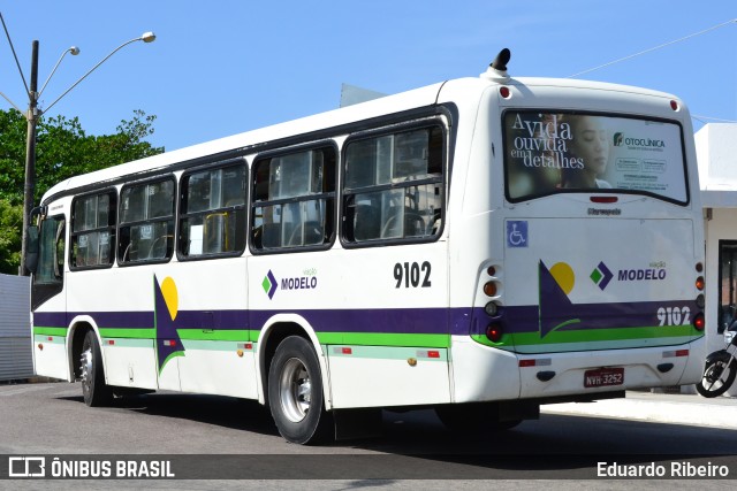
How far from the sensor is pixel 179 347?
1406 cm

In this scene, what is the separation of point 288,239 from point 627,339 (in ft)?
11.7

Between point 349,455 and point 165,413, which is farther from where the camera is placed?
point 165,413

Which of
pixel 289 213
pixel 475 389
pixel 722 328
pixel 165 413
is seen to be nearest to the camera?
pixel 475 389

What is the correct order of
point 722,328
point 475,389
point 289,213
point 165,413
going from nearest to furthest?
1. point 475,389
2. point 289,213
3. point 165,413
4. point 722,328

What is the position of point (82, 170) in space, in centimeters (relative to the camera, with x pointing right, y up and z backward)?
(-1530, 400, -6412)

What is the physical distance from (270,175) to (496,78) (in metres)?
3.31

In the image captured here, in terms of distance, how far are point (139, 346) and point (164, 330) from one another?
845 mm

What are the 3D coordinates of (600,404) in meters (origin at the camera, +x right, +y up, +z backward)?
(3.07, -2.10, -15.85)

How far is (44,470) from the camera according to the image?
9914mm

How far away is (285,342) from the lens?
1198 centimetres

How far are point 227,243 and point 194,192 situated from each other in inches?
44.6

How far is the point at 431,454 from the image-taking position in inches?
435

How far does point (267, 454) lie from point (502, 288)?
293 centimetres

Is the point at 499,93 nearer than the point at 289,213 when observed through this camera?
Yes

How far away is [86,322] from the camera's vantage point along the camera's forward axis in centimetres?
1664

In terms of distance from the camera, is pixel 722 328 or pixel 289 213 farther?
pixel 722 328

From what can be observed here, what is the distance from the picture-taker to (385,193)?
34.6 feet

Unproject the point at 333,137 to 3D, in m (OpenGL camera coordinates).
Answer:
(-0.33, 1.03, -11.38)

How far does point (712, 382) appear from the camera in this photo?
631 inches

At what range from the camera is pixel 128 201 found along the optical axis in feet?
51.3

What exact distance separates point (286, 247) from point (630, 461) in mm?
3958

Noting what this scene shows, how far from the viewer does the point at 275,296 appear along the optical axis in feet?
39.7
